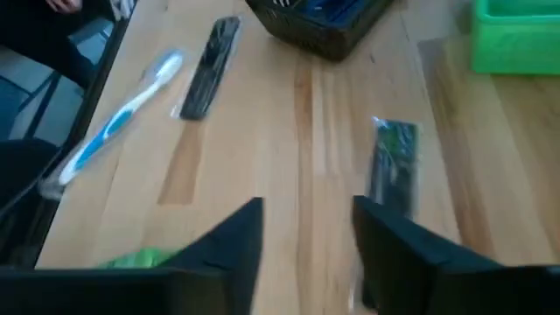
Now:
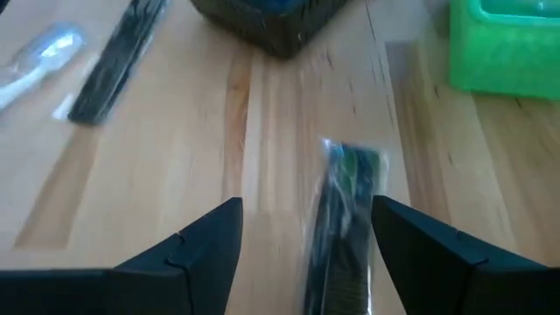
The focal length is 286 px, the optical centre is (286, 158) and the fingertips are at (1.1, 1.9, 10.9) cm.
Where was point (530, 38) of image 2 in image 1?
[529, 31]
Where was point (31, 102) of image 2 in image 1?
[153, 107]
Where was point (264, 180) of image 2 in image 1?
[329, 149]
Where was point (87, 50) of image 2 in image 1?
[186, 68]
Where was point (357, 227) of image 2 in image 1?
[403, 178]
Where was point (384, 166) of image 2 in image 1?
[420, 134]
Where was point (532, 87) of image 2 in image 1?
[538, 66]
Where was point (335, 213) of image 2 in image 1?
[386, 168]
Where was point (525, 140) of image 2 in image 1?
[536, 107]
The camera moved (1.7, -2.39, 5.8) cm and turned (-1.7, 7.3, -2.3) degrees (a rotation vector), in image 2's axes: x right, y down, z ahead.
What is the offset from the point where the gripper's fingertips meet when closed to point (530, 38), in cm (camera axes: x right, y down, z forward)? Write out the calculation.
In image 1: (529, 31)
Lens distortion: small
With the camera's turn undone = (529, 31) rotated by (1.7, -7.3, 2.3) degrees = (479, 41)
Parallax in x = 479 − 530 = -51 px
Pixels from centre = 479 − 286 = 193 px
Depth = (focal length × move right − pixels from centre × move ahead) ÷ parallax = (286 × 1.7 − 193 × 5.8) ÷ (-51) = (486.2 − 1119.4) ÷ (-51) = -633.2 ÷ (-51) = 12.4 cm
Right of the camera ≈ 10.7 cm
Down from the camera ≈ -5.3 cm
From the fingertips = (right, down, depth) − fingertips = (10.7, -5.3, 12.4) − (1.1, 1.9, 10.9) = (9.6, -7.2, 1.5) cm
Between the fingers? no
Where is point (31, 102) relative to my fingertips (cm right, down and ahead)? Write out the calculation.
In image 1: (153, 107)
Lens distortion: small
With the camera's turn undone = (153, 107) rotated by (1.7, -7.3, 2.3) degrees = (107, 88)
Parallax in x = 107 − 31 = 76 px
Pixels from centre = 107 − 286 = -179 px
Depth = (focal length × move right − pixels from centre × move ahead) ÷ parallax = (286 × 1.7 − (-179) × 5.8) ÷ 76 = (486.2 − (-1038.2)) ÷ 76 = 1524.4 ÷ 76 = 20.1 cm
Right of the camera ≈ -18.1 cm
Down from the camera ≈ -4.0 cm
From the fingertips = (right, down, depth) − fingertips = (-18.1, -4.0, 20.1) − (1.1, 1.9, 10.9) = (-19.2, -5.9, 9.2) cm
Between the fingers? no
